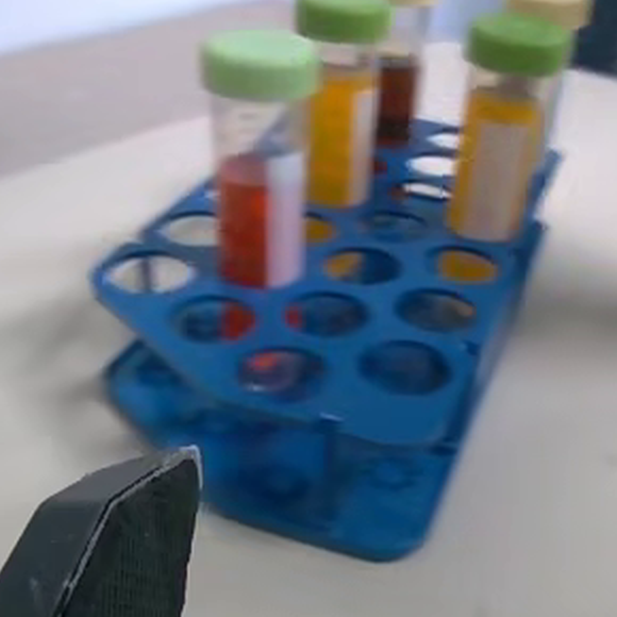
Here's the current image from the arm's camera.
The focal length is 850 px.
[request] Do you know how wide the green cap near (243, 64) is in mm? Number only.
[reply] 34
